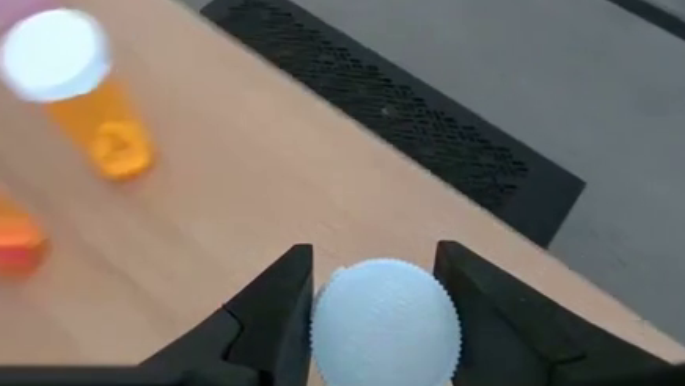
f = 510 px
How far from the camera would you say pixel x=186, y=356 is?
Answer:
6.0 centimeters
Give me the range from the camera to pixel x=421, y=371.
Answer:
8.2 centimeters
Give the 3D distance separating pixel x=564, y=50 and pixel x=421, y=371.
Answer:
157.0 centimeters
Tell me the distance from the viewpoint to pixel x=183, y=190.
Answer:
18.1 centimeters
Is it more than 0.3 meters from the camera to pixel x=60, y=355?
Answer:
no
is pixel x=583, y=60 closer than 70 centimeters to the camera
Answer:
no
